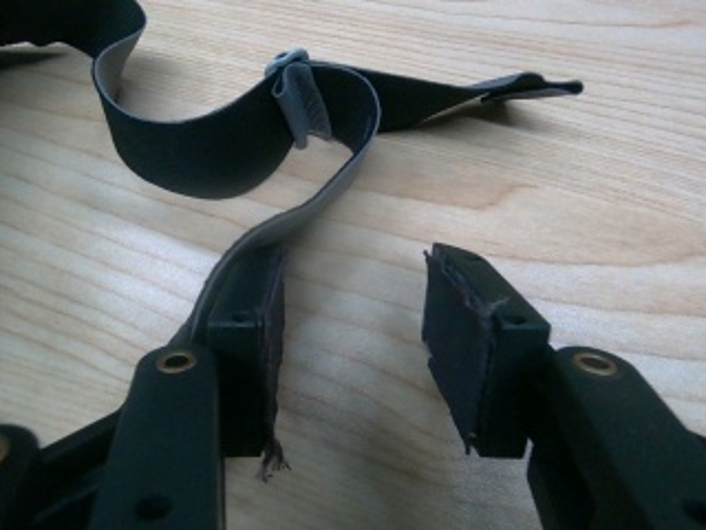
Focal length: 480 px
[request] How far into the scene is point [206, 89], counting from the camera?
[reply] Close to 15.2cm.
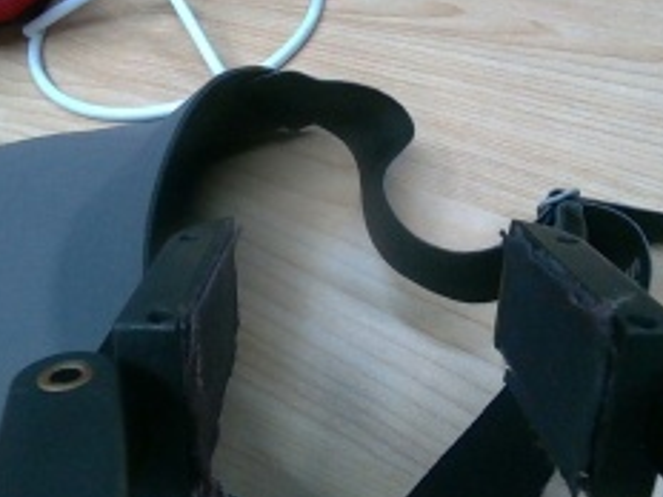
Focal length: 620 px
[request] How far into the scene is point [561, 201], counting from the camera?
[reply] Close to 16.2cm.
